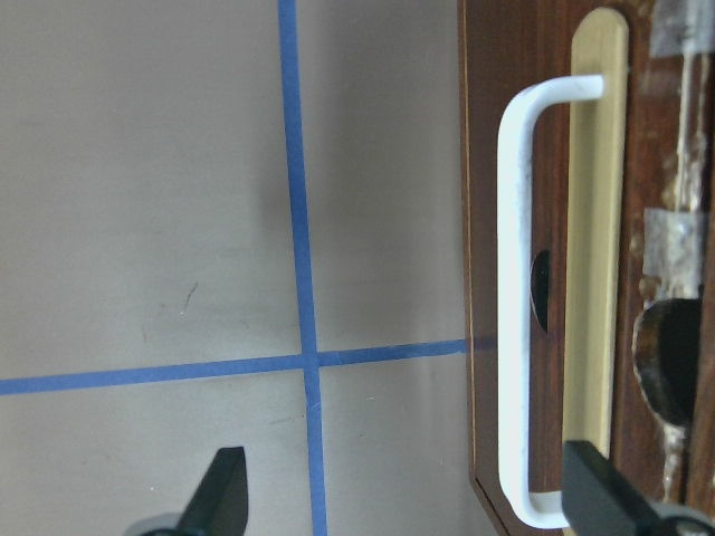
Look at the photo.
What's the sideways correction so the jaws line up with the white handle?
[A] 57 millimeters to the right [B] 57 millimeters to the left
Answer: [A] 57 millimeters to the right
Where along the depth axis is the white handle, counting from the camera?
[A] 25 millimeters [B] 100 millimeters [C] 50 millimeters [D] 200 millimeters
Answer: [D] 200 millimeters
Up or down, and how much, to bring the fingers in line with the white handle in the wrist camera picture?
[A] 40 millimeters up [B] 40 millimeters down
Answer: [B] 40 millimeters down
